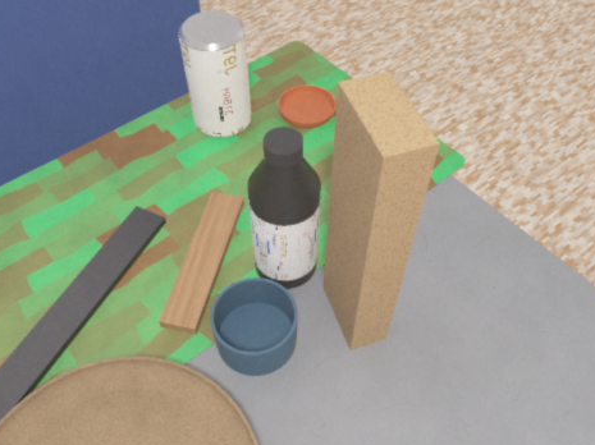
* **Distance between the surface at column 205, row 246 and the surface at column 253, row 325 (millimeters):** 96
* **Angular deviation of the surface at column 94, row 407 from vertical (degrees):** 90
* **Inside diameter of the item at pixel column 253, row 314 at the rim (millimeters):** 66
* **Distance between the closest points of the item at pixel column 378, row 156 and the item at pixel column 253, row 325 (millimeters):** 37
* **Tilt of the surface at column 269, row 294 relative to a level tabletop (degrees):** 89
